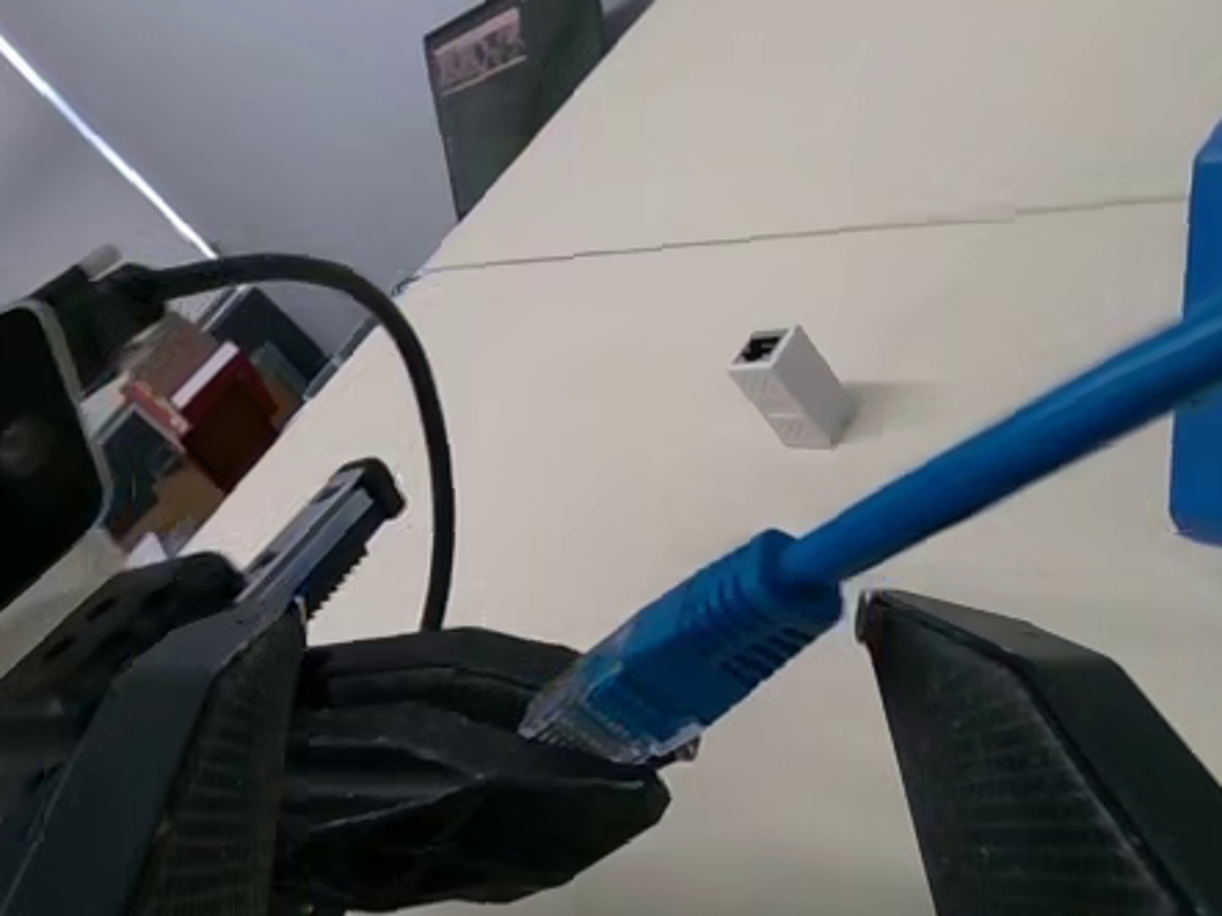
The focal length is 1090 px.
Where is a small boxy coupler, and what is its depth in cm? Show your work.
Pixel: (793, 390)
Endpoints: (752, 334), (836, 443)
Size in pixels = sqrt((836 - 752)**2 + (443 - 334)**2) = 138 px
True size ~ 4.1 cm
Depth = focal length * true size / size in pixels = 1090 * 4.1 / 138 = 32.4 cm
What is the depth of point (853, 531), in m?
0.09
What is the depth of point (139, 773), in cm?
6.7
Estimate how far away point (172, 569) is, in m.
0.19
